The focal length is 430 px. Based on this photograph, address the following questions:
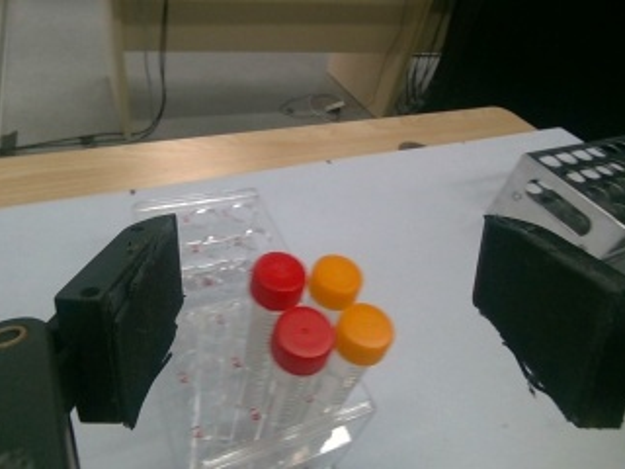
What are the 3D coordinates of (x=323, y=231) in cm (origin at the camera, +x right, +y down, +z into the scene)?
(0.8, -0.3, 36.8)

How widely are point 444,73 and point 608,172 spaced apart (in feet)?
4.071

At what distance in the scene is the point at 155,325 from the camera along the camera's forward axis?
7.8 centimetres

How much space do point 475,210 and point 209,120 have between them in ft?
5.036

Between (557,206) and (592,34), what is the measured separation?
97.2 cm

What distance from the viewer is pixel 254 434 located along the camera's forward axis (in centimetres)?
16.7

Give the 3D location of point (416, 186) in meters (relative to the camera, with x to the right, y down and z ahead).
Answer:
(0.108, -0.050, 0.449)

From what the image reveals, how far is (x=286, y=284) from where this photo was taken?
152 millimetres

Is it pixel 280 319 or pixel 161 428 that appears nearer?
pixel 280 319

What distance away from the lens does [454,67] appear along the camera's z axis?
1.461 meters

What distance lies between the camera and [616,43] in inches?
41.07

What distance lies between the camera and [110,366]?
6.3cm

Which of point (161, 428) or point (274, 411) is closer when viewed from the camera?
point (274, 411)

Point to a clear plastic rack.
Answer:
(211, 255)

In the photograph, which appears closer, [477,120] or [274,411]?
[274,411]

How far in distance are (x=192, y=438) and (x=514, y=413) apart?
0.215m

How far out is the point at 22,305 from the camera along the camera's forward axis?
0.849ft

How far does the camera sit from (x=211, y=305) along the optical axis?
0.208m
